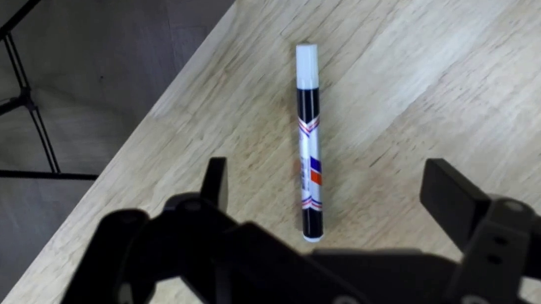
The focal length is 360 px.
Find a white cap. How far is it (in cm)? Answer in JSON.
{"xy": [306, 49], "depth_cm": 23.4}
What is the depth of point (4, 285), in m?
1.18
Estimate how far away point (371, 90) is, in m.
0.26
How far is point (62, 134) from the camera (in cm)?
100.5
